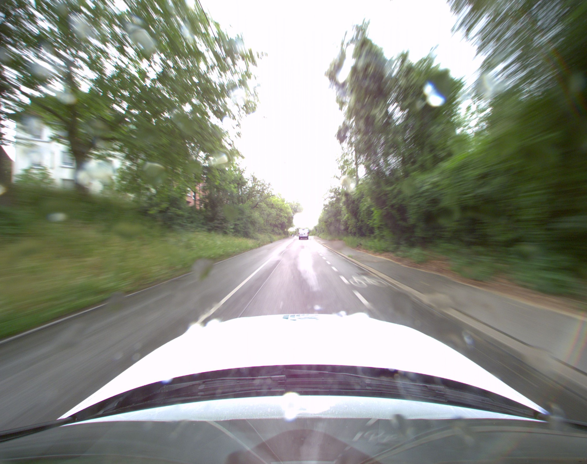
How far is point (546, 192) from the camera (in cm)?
441

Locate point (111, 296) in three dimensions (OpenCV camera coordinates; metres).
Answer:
(-5.07, 1.75, 5.98)

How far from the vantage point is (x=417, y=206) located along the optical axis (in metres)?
8.84

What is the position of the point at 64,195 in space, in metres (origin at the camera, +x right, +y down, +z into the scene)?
(-11.19, -1.69, 10.56)

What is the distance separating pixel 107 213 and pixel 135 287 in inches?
307

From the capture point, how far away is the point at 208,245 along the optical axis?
1475cm

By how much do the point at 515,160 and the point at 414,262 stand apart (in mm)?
4920

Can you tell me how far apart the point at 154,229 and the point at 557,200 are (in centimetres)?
1684

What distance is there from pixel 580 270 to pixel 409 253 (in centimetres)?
536

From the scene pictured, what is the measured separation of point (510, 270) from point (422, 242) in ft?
15.2

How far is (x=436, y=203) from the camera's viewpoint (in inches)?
323

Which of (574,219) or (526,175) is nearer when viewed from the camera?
(574,219)

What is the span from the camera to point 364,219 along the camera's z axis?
1762 cm

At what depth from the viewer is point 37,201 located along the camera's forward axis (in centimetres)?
911

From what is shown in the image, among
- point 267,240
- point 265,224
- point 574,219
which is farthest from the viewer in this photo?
point 265,224

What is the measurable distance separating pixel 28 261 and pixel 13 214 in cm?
177

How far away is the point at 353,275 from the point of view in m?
7.48

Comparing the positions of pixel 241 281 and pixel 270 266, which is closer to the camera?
pixel 241 281

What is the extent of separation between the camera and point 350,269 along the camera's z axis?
857 centimetres

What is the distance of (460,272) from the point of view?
625 centimetres

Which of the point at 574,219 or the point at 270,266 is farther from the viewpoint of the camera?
the point at 270,266

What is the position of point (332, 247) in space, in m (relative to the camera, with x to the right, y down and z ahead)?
(3.07, 1.48, 19.14)

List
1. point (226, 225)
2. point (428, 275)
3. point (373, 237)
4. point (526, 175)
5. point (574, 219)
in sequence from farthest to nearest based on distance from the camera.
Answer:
point (226, 225) → point (373, 237) → point (428, 275) → point (526, 175) → point (574, 219)
